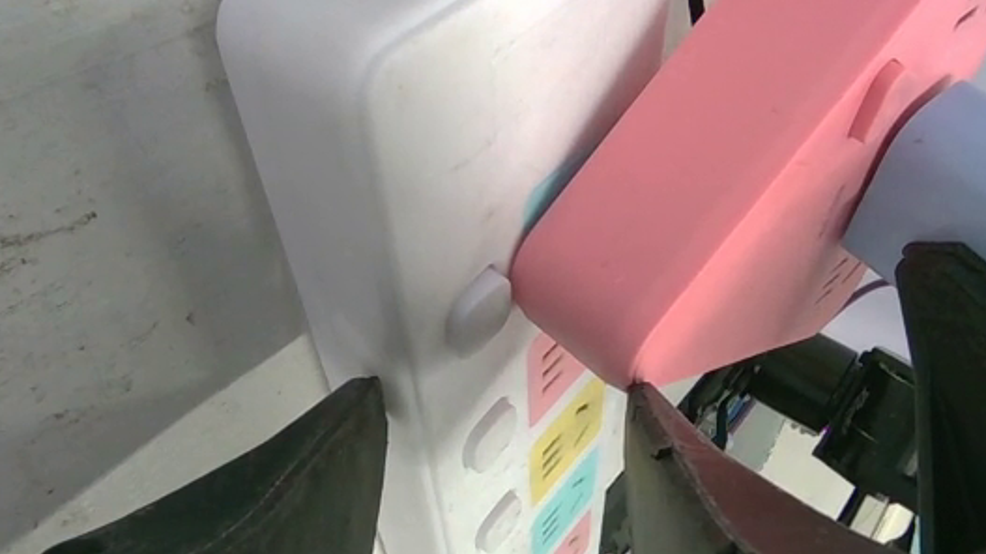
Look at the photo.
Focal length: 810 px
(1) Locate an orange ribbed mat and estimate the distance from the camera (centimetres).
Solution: Can't see any orange ribbed mat
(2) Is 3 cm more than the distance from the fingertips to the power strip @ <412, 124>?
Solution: No
